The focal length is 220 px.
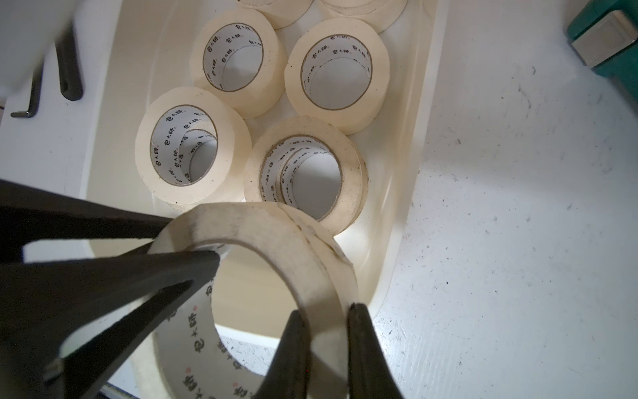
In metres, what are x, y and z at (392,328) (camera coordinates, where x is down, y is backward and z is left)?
(0.142, -0.260, -0.083)

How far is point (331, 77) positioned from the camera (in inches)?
11.12

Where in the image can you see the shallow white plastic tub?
(410, 138)

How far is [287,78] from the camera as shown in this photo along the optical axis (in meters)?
0.256

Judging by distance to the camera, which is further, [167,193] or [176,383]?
[167,193]

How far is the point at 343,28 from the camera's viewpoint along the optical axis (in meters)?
0.245

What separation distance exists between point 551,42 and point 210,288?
15.79 inches

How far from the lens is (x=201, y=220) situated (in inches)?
3.73

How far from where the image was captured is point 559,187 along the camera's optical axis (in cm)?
23.9

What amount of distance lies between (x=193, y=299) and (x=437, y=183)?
10.03 inches

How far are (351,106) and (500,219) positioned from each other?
0.659ft

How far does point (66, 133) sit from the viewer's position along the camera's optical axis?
13.92 inches

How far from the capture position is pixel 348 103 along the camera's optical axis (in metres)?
0.275

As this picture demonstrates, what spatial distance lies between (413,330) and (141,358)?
254 mm

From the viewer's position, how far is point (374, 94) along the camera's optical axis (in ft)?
0.780

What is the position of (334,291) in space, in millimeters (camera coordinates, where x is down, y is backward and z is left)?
(31, -78, -5)

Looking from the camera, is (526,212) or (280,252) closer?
(280,252)
